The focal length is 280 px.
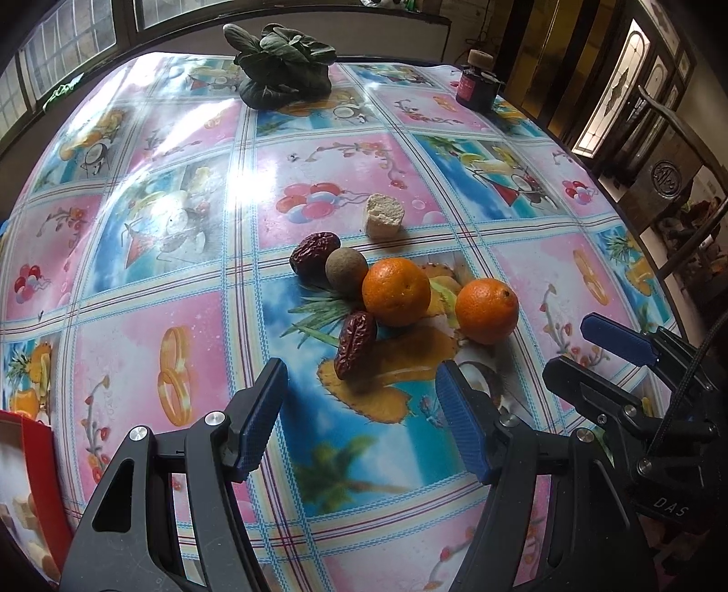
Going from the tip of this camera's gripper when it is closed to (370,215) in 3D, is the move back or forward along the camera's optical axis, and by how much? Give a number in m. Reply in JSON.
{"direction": "forward", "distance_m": 0.029}

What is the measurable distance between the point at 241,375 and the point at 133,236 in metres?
0.147

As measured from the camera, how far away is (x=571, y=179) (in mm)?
248

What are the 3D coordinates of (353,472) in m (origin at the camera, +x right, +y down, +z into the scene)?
(-0.003, 0.079, 0.109)

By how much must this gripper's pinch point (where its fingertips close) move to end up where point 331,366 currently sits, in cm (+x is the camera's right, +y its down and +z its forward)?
(-1.4, -0.2, 0.2)

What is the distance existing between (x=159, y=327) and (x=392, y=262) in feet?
0.443

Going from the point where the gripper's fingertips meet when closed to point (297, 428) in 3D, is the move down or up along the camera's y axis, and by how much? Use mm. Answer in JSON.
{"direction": "down", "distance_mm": 25}

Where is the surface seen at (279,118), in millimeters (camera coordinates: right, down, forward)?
(-86, -190, 245)

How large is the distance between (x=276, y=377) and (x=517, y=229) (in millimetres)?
198

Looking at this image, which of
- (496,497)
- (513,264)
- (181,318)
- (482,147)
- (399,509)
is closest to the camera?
(496,497)

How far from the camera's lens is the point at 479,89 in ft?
0.929

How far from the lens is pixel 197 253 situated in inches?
6.09

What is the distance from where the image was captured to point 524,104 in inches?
35.00

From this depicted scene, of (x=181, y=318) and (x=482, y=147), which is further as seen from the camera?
(x=482, y=147)

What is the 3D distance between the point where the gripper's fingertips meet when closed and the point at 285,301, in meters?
0.054

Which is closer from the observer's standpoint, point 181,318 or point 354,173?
point 181,318

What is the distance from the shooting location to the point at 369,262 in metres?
0.163

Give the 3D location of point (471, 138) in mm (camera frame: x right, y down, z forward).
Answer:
(124, -179, 261)

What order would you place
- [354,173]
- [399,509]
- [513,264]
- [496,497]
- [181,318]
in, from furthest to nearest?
[354,173] > [513,264] > [181,318] > [399,509] > [496,497]

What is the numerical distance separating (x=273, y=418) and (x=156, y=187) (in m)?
0.222

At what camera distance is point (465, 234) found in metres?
0.182

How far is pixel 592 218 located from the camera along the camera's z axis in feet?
0.723

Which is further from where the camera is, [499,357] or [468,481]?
[499,357]

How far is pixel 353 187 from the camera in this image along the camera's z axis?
0.630ft

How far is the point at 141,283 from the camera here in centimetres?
14.1

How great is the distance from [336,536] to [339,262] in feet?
0.436

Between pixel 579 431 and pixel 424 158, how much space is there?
23.0cm
